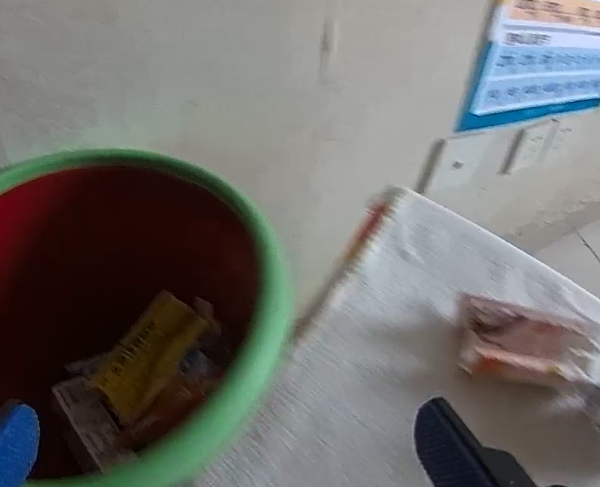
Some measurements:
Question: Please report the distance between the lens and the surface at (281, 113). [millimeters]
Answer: Approximately 387 mm.

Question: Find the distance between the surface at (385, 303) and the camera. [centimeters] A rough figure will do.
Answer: Approximately 29 cm.

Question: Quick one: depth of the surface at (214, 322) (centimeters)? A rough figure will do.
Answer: Approximately 39 cm.

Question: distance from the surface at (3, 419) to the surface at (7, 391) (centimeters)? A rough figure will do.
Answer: Approximately 31 cm.

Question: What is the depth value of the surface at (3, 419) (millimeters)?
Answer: Approximately 83 mm.

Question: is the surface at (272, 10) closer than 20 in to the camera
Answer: Yes.

